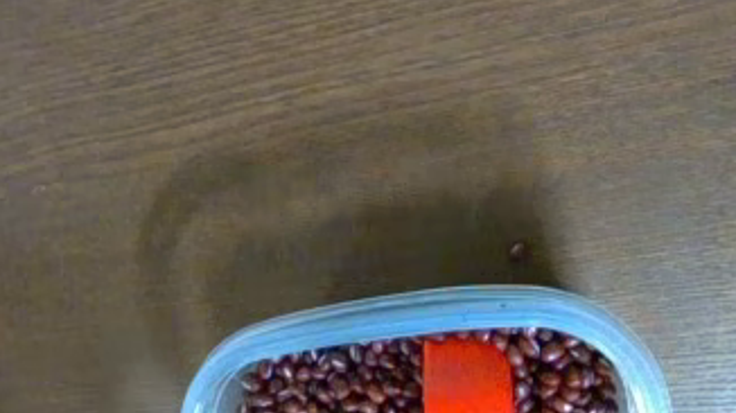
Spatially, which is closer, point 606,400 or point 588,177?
point 606,400

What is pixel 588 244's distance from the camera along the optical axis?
28.1 cm

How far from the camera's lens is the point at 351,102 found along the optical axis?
11.61 inches

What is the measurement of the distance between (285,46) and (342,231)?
77mm

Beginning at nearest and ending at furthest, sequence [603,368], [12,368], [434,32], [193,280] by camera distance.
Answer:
[603,368]
[434,32]
[193,280]
[12,368]

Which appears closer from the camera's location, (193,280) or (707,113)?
(707,113)

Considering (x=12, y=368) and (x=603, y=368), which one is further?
(x=12, y=368)

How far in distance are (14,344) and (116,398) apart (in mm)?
57

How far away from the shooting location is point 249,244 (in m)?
0.31

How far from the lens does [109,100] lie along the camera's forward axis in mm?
318

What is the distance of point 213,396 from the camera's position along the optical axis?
246 millimetres

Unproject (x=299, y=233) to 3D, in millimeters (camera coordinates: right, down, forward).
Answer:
(-28, 12, 307)

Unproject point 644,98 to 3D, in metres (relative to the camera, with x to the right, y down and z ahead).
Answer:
(0.101, -0.039, 0.270)

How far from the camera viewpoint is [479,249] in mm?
291

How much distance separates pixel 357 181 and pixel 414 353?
3.13 inches

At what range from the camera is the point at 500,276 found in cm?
29.1

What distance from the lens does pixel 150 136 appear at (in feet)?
1.04

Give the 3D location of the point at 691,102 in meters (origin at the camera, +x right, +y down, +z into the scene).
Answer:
(0.117, -0.037, 0.266)

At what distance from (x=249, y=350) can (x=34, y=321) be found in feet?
0.51

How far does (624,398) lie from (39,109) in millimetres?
268

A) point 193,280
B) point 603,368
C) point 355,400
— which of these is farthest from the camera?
point 193,280

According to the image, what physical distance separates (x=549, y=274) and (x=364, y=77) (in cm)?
10.6

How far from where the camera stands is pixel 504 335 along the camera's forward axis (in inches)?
9.39
